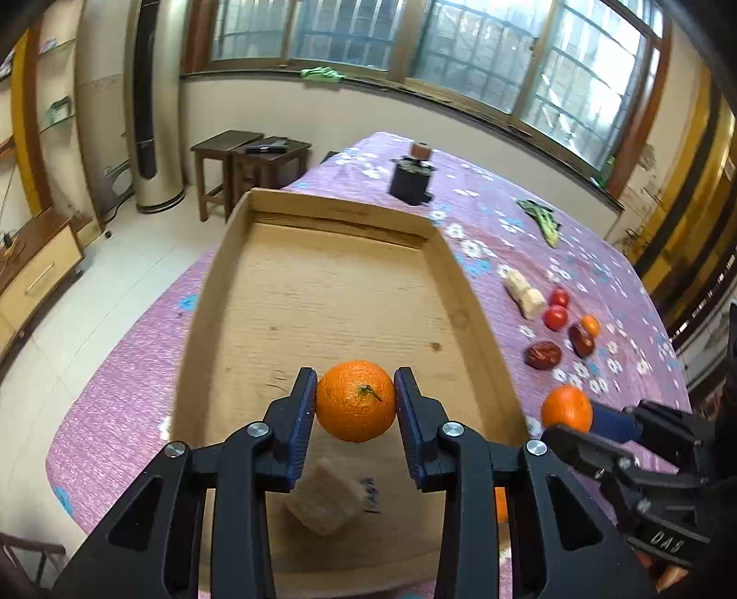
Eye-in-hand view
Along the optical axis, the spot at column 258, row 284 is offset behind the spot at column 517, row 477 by 6.2 inches.
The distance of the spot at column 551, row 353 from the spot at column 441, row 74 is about 59.4 inches.
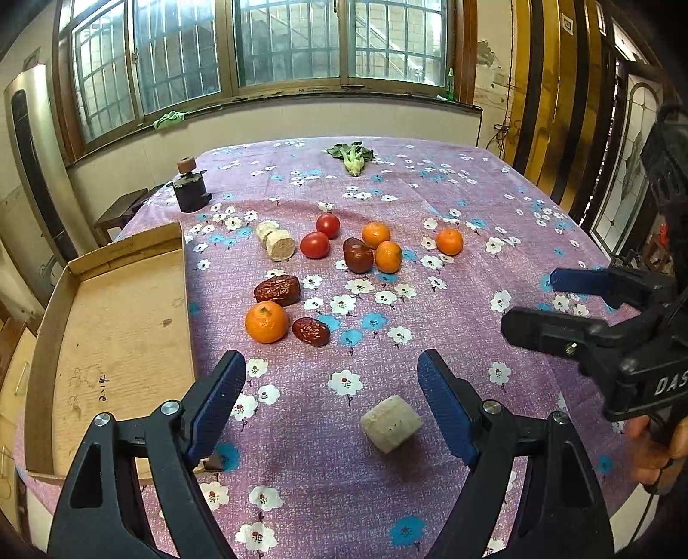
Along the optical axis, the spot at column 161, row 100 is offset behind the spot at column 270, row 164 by 22.8 inches.
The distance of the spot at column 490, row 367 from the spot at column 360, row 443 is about 5.0 inches.
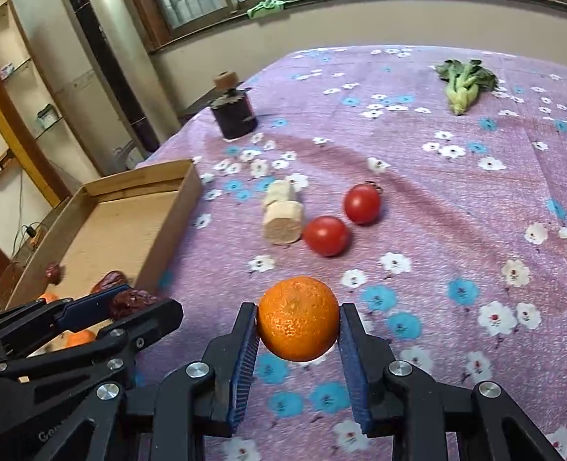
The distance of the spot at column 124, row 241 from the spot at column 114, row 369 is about 10.0 inches.
